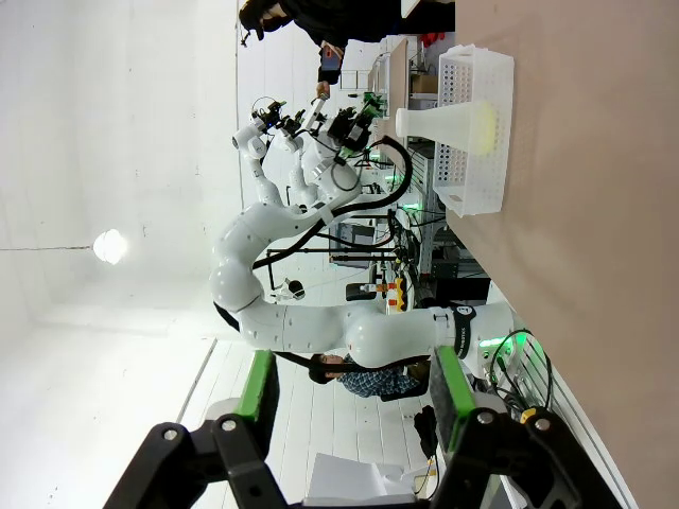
Pixel (335, 152) lies at roughly 0.9 meters from the camera.
The camera is separated from pixel (106, 182) by 4.2 meters.
Pixel (335, 152) lies at a distance from pixel (106, 182) of about 4.5 meters.
A string stretched from pixel (511, 203) to pixel (272, 51) would measure 4.1 meters.
Comparing pixel (88, 126) with pixel (511, 203), the nearer to the camera is pixel (511, 203).
